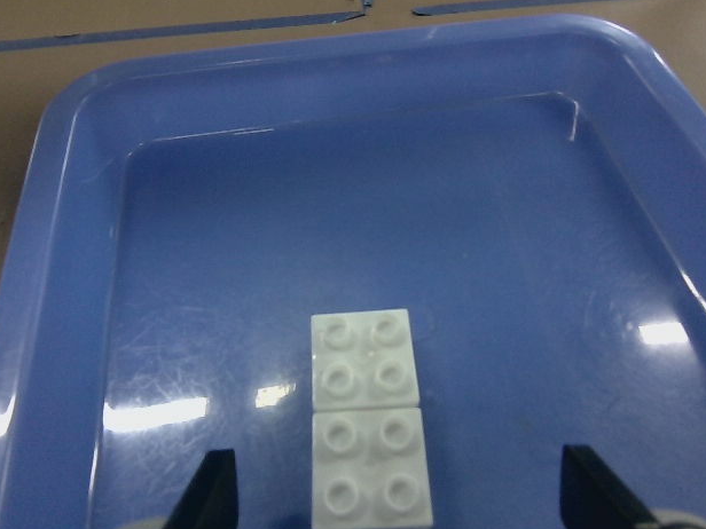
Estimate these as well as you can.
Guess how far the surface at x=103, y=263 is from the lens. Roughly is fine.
0.21 meters
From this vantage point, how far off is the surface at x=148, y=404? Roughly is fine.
0.18 meters
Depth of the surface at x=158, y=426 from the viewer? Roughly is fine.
0.17 meters
